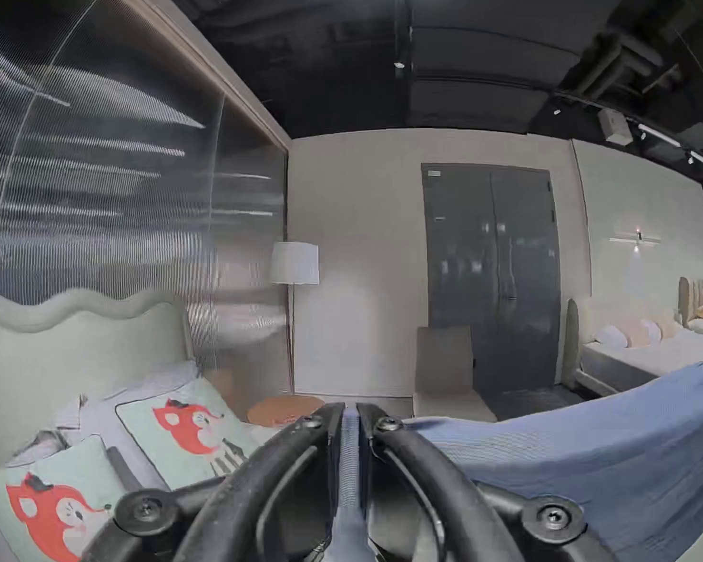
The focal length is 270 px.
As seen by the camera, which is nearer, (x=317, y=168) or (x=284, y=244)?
(x=284, y=244)

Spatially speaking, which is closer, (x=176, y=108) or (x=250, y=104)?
(x=176, y=108)

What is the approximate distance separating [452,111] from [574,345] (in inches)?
104.36

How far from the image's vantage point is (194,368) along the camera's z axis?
3.426 feet

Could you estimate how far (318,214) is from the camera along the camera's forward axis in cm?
263.7

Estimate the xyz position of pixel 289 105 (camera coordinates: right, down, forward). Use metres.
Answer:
(-0.734, -2.072, 2.733)

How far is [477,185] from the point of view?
2.425m

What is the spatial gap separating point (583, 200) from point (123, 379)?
3.972 metres

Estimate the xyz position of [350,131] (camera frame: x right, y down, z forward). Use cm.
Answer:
(-2.1, -159.0, 261.3)

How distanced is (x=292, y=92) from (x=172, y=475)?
358.2 cm

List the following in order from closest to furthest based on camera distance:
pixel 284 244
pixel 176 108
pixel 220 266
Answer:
1. pixel 176 108
2. pixel 220 266
3. pixel 284 244

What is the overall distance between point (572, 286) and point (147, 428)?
3404 mm

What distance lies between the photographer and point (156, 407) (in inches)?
24.22

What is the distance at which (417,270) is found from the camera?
8.210ft

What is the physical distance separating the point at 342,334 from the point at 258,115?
84.56 inches

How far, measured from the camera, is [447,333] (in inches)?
65.78

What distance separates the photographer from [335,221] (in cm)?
261.1

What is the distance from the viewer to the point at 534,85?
155.3 cm

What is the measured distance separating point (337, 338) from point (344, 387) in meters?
0.503

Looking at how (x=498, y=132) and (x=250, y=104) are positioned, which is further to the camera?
(x=498, y=132)

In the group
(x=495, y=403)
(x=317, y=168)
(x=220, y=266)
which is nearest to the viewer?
(x=220, y=266)

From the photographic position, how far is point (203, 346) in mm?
1379

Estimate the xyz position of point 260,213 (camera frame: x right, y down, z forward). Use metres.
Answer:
(-0.769, -0.579, 2.176)
